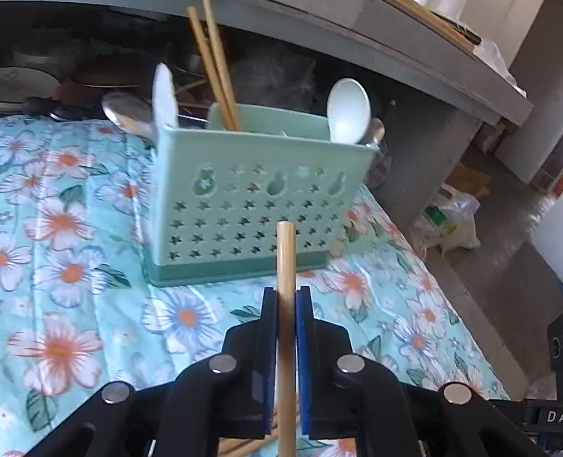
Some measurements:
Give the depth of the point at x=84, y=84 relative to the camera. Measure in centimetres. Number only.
49.8
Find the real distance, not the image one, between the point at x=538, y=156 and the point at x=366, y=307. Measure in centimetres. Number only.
490.1
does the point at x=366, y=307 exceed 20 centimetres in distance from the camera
yes
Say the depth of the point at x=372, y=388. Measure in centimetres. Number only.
7.2
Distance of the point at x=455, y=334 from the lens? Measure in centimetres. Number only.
36.8
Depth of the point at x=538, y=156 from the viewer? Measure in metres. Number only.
3.684
